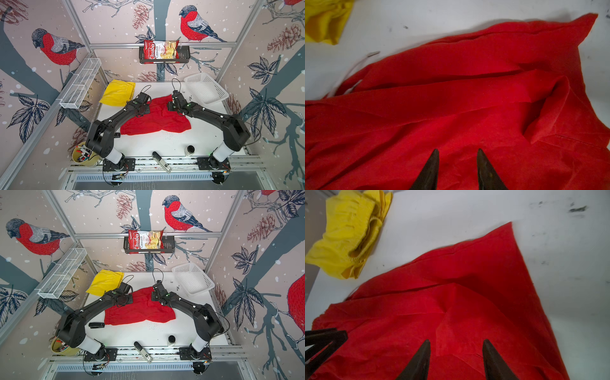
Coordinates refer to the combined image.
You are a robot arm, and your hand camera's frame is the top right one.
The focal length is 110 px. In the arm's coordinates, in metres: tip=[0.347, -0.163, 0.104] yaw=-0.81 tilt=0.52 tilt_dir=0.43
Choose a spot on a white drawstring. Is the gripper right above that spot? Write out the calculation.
White drawstring: at (356, 83)
Spot straight below the gripper: (446, 127)
Gap right in the picture ≈ -0.127 m
Gap up in the picture ≈ 0.065 m
Picture right, in the arm's axes = (cos(yaw), sin(yaw)) = (cos(-0.81), sin(-0.81)) = (0.689, -0.724)
Picture up, in the arm's axes = (-sin(yaw), cos(yaw)) = (0.724, 0.689)
Move = gap right × picture right + gap up × picture up = -0.127 × (0.689, -0.724) + 0.065 × (0.724, 0.689) = (-0.040, 0.137) m
Target = tip + move = (0.347, -0.163) + (-0.040, 0.137) = (0.307, -0.026) m
Distance to move = √((-0.040)² + 0.137²) = 0.143 m
Lined up (within 0.02 m)? 0.143 ≥ 0.02, so no
